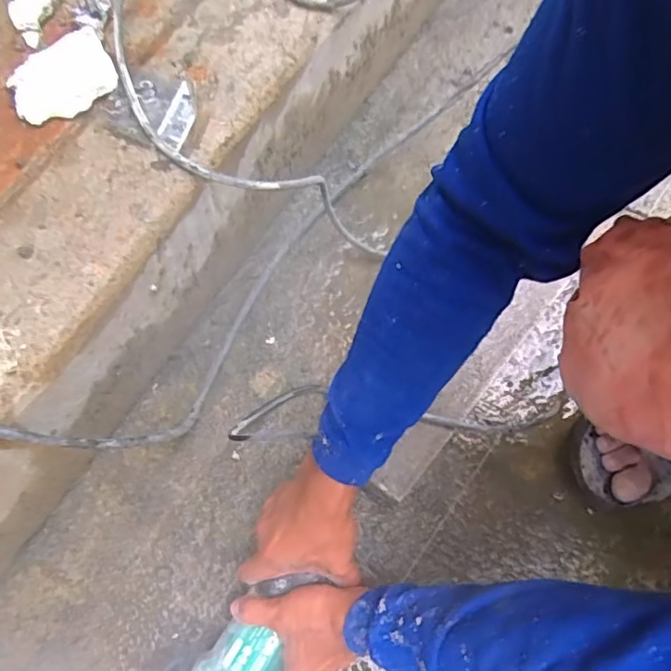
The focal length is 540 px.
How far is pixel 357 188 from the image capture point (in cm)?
70.0

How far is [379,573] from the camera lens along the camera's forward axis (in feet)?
1.732

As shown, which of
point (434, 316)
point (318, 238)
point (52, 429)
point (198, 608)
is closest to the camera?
point (434, 316)

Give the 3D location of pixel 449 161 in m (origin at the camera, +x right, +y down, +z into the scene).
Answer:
(0.065, -0.098, 0.332)

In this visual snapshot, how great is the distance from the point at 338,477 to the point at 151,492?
25.4cm

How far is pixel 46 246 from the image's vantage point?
44.6 cm

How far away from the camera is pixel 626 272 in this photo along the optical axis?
0.892 feet

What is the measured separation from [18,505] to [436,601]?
37.8cm

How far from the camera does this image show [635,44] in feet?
0.749

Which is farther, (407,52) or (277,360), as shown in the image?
(407,52)

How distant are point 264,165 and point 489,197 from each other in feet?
1.079

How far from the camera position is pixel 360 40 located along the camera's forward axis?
24.96 inches

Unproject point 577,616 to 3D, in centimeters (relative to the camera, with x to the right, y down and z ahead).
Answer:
(13.7, 16.0, 29.5)

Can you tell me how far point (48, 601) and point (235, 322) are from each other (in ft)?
1.160

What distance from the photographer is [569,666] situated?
0.277 m

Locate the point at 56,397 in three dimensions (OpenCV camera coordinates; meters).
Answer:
(-0.235, 0.053, 0.442)

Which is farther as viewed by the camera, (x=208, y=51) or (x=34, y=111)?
(x=208, y=51)

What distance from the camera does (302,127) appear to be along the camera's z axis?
2.015 feet

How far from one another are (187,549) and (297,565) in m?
0.155

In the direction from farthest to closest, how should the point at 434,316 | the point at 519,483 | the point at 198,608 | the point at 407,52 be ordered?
the point at 407,52
the point at 519,483
the point at 198,608
the point at 434,316

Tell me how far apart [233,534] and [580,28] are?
48.8 centimetres

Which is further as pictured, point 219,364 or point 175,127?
point 219,364

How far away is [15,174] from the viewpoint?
0.471 meters
